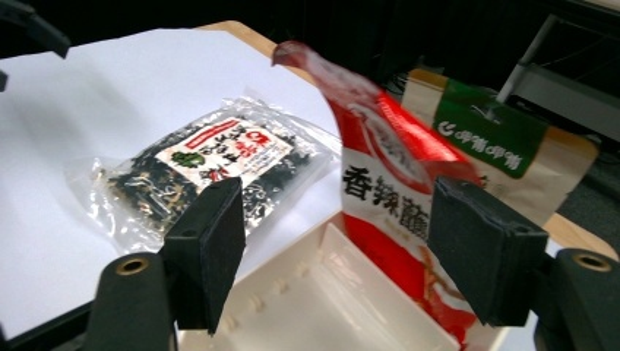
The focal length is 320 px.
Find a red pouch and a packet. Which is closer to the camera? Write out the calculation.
Red pouch: pixel (377, 199), depth ≈ 24.3 cm
Packet: pixel (249, 142), depth ≈ 37.7 cm
Comparison: 24.3 < 37.7
Closer to the camera: red pouch
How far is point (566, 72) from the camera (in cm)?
146.2
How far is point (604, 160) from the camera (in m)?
1.604
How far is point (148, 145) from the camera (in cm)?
39.0
